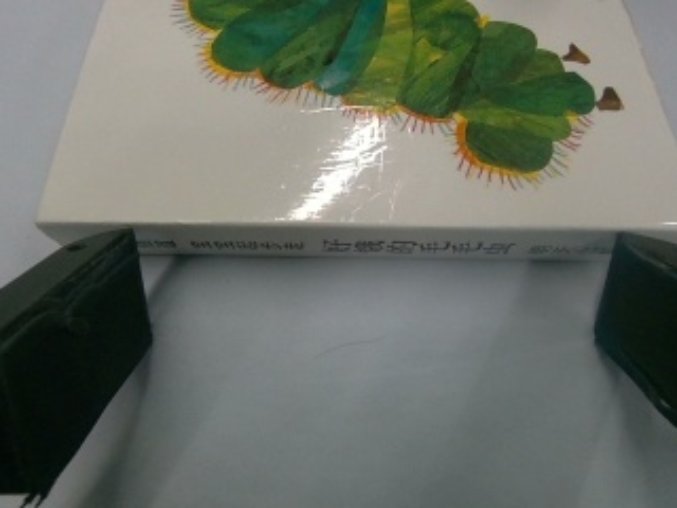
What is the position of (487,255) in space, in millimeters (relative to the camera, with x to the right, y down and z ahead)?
(30, 0, 92)

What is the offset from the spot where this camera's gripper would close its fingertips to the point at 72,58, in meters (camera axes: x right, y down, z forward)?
(-0.084, -0.061, 0.012)

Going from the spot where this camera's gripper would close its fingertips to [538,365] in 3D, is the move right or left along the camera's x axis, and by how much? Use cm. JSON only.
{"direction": "right", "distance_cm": 3.1}

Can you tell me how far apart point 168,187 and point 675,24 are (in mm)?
150

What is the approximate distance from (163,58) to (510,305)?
89mm

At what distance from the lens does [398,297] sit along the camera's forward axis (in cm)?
10.0

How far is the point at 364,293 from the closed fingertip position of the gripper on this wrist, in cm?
1.4

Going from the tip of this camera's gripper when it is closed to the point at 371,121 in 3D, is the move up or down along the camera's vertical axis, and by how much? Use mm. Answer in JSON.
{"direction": "up", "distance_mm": 32}

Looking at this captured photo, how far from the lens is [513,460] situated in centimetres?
8.8

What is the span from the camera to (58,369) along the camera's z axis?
63 mm

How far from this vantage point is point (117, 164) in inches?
3.30

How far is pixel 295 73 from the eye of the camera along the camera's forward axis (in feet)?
0.295

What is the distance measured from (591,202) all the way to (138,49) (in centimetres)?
9.2

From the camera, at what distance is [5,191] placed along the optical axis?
110 millimetres

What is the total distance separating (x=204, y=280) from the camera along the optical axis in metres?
0.101

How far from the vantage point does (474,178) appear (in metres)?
0.082

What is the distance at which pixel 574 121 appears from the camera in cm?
8.6

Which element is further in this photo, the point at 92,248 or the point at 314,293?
the point at 314,293

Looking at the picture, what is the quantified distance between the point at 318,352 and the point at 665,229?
0.068 metres

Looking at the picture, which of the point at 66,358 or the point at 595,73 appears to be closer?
the point at 66,358

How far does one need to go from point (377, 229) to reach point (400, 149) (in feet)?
0.053

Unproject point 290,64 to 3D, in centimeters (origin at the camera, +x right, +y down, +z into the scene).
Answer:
(-0.9, -3.7, 9.1)

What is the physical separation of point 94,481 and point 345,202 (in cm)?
7.0

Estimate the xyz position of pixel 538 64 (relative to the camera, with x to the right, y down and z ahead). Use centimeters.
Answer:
(4.0, -3.8, 9.0)

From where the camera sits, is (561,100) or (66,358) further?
(561,100)
